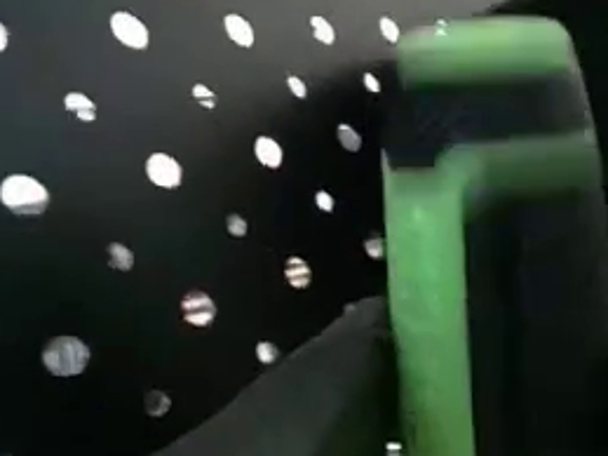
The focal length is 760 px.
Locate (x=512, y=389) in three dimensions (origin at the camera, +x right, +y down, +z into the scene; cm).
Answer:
(2.3, 1.8, 8.1)

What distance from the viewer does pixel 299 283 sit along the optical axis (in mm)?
156

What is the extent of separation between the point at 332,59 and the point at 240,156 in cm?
3.6

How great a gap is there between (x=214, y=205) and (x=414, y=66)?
0.069 meters

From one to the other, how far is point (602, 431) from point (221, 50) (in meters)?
0.101

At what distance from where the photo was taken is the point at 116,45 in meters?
0.135

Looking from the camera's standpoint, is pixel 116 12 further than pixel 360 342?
Yes

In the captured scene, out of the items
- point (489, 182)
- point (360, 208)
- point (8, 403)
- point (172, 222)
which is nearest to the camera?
point (489, 182)

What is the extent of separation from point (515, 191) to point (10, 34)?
8.3cm

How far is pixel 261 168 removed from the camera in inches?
6.07

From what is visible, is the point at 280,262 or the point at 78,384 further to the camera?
the point at 280,262

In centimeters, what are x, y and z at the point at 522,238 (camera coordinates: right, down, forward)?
(2.3, 0.1, 7.9)

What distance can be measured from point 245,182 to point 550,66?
80mm

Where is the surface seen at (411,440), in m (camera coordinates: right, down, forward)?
(0.013, 0.025, 0.088)

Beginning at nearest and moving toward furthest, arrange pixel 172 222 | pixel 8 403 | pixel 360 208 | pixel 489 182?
1. pixel 489 182
2. pixel 8 403
3. pixel 172 222
4. pixel 360 208

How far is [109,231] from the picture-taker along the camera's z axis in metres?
0.130

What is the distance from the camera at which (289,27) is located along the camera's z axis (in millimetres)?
163

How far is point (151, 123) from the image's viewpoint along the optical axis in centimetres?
13.8

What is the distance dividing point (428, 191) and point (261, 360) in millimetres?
75

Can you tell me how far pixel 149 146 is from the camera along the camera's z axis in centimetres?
13.7

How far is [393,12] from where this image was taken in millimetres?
188

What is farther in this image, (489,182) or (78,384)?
(78,384)

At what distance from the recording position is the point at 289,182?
15.9cm
